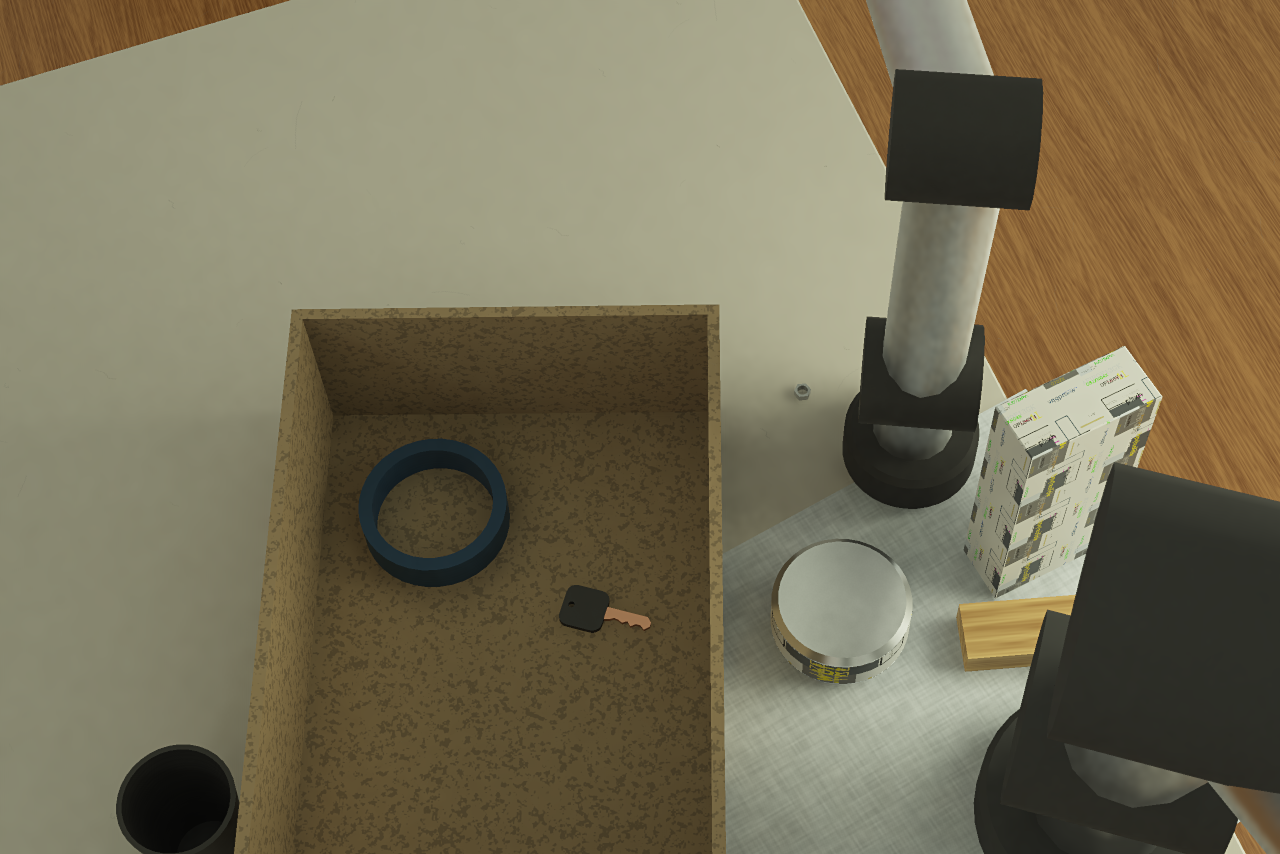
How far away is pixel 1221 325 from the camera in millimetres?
2370

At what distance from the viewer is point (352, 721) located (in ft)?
4.209

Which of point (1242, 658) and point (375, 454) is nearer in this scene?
point (1242, 658)

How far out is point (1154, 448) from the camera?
2296mm

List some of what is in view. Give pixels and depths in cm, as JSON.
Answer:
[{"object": "key", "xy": [594, 611], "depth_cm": 131.0}, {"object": "cup", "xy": [179, 803], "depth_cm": 122.6}]

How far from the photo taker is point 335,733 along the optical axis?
127.9 centimetres

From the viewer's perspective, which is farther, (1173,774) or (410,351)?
(410,351)

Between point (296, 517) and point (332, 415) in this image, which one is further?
point (332, 415)

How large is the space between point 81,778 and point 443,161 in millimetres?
495

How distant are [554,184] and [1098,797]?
0.608m

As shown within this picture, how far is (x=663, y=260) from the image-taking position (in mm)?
1445

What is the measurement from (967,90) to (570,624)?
0.455 metres

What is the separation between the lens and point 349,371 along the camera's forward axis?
134.1cm

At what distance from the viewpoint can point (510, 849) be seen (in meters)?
1.240

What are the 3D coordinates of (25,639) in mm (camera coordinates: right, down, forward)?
(-382, 132, 1321)

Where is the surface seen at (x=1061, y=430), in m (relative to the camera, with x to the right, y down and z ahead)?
(0.231, 0.002, 1.163)

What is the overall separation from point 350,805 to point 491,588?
161 millimetres

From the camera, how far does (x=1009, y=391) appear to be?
92.03 inches
